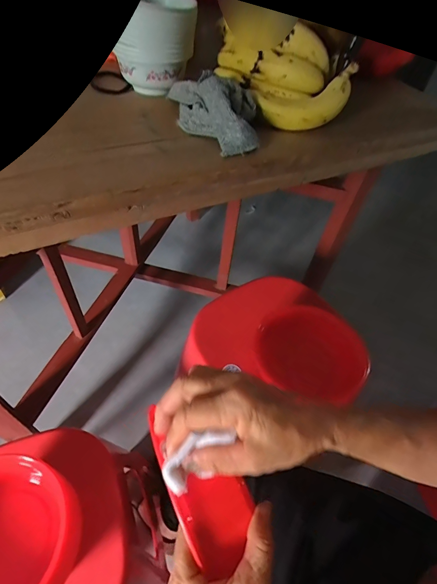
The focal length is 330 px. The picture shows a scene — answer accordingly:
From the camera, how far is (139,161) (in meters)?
0.354

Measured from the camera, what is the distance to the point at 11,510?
15.90 inches

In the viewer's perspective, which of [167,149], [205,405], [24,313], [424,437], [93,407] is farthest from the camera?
[24,313]

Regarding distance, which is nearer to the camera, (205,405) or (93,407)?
(205,405)

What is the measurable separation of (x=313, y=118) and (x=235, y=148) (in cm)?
13.0

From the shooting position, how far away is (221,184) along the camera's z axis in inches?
15.00

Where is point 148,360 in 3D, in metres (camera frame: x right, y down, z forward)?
(-0.230, 0.223, 1.070)

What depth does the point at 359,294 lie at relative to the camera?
1557 mm

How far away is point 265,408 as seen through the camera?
230 millimetres

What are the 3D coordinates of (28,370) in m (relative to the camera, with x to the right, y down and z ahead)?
(-0.652, 0.270, 1.126)

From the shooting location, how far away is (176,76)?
0.468m

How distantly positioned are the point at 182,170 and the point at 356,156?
26.9 centimetres

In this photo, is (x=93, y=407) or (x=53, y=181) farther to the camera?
(x=93, y=407)

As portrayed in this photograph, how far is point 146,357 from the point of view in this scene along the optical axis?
3.531 feet

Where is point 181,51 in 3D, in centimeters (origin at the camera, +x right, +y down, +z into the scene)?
(-5.0, -32.1, 43.9)

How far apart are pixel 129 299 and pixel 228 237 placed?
0.510 m

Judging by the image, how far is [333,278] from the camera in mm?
1365

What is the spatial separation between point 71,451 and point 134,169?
42.2 centimetres

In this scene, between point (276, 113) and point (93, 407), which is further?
point (93, 407)

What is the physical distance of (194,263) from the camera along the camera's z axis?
145.5 centimetres

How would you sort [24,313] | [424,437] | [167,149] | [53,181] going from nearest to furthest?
[424,437], [53,181], [167,149], [24,313]

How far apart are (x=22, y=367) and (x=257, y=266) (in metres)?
0.987

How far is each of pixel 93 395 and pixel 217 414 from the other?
0.887m
